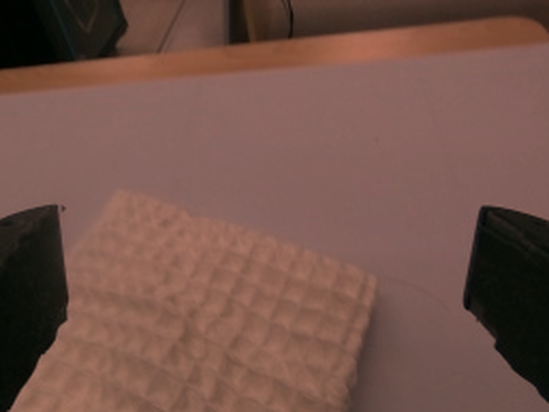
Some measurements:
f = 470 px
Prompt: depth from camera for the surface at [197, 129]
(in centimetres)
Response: 33.0 cm

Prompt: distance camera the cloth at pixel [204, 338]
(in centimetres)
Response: 21.3 cm

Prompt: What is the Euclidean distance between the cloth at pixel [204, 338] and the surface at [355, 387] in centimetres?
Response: 6.9 cm

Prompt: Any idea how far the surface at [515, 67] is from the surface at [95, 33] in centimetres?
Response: 169.3 cm

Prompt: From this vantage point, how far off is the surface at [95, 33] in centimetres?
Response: 169.1 cm

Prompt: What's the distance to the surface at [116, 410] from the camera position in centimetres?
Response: 19.1 cm

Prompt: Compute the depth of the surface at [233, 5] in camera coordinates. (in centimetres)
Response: 159.0 cm

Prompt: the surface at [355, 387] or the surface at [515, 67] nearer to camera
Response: the surface at [355, 387]

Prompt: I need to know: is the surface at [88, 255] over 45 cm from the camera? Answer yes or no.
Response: no

